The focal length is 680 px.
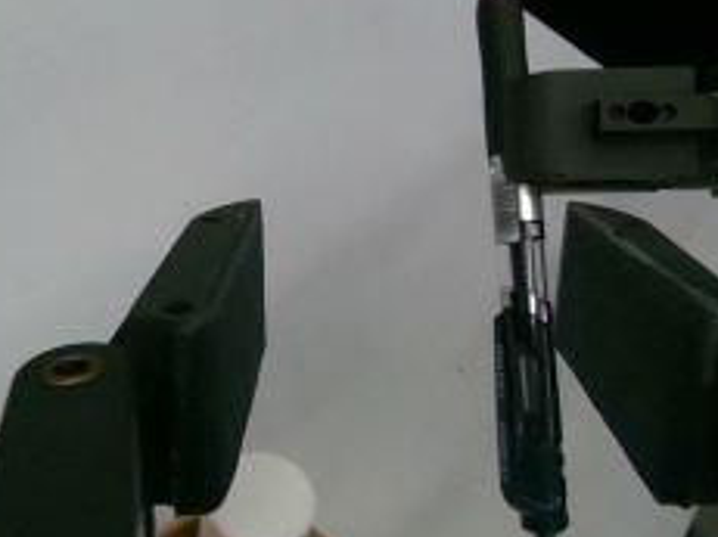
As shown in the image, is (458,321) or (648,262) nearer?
(648,262)

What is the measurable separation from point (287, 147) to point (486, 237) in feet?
0.39

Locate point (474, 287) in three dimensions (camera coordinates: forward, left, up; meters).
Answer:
(0.347, -0.059, -0.009)

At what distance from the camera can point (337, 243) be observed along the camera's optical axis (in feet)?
1.11

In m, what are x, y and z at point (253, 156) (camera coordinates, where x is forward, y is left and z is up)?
(0.354, 0.055, 0.059)

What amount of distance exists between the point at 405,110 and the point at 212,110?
116mm

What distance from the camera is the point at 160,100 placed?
1.169 ft

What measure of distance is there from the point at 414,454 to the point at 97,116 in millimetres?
226

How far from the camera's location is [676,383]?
0.269ft

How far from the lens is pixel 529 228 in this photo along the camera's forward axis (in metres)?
0.15

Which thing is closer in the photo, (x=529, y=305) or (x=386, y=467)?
(x=529, y=305)

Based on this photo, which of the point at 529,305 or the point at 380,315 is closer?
the point at 529,305

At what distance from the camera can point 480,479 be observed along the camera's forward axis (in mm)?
291

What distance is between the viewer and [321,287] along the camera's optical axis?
0.32 metres

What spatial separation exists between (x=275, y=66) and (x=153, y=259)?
15.2cm

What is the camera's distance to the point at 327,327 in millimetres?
311

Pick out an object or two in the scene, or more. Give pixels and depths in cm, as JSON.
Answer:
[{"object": "pen", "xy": [529, 401], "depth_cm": 15.1}]

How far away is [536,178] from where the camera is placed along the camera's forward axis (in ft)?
0.48
